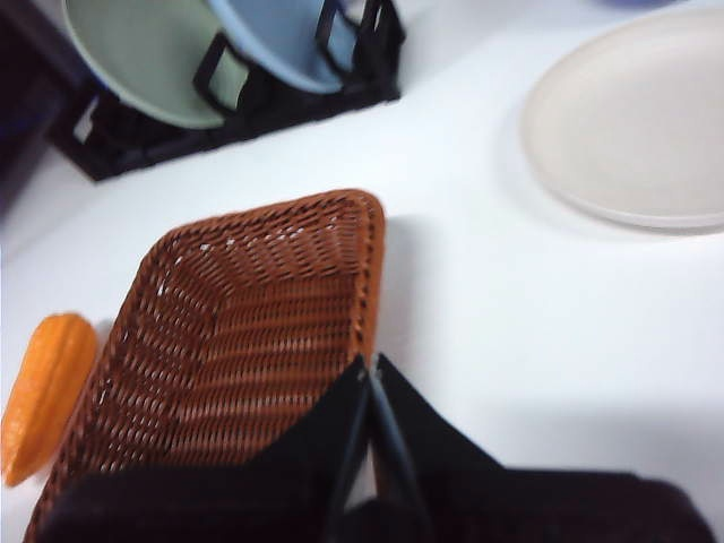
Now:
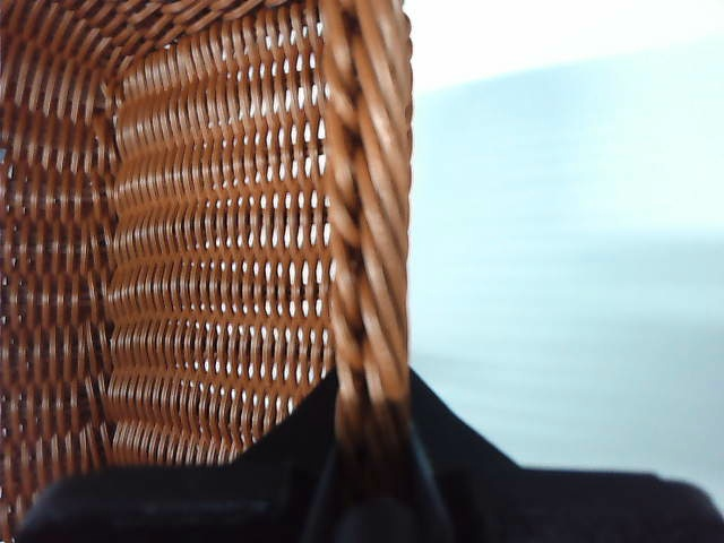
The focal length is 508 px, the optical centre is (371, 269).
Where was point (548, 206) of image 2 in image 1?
hidden
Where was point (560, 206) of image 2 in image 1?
hidden
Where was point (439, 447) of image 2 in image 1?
on the gripper
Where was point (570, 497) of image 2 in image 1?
on the gripper
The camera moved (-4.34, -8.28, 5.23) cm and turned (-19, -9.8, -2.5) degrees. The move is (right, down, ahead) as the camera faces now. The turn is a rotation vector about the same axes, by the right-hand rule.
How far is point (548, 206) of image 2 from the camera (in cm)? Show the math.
Same point in image 1: hidden, so can't triangulate
Depth by eye ≈ 30.9 cm
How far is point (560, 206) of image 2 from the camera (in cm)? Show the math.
Same point in image 1: hidden, so can't triangulate
Depth by eye ≈ 30.4 cm
